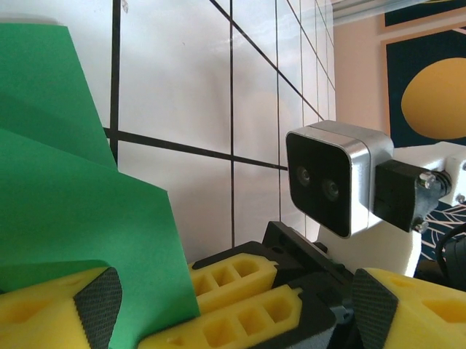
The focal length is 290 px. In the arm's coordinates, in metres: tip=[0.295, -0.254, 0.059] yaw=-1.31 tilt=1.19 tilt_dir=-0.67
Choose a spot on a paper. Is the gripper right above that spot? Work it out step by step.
Paper: pixel (65, 204)
Where the gripper would land: (124, 266)
Error right in the image ~ -0.037 m
Error up in the image ~ 0.024 m
Image right, in the arm's axes = (cos(yaw), sin(yaw)) = (cos(-1.31), sin(-1.31)) = (0.258, -0.966)
Image up, in the arm's axes = (-sin(yaw), cos(yaw)) = (0.966, 0.258)
Move = error right * image right + error up * image up = -0.037 * (0.258, -0.966) + 0.024 * (0.966, 0.258) = (0.014, 0.042) m
Target = tip + move = (0.295, -0.254) + (0.014, 0.042) = (0.309, -0.212) m
Length of the move = sqrt(0.014**2 + 0.042**2) = 0.044 m
Lined up (within 0.02 m)? 0.044 >= 0.02, so no
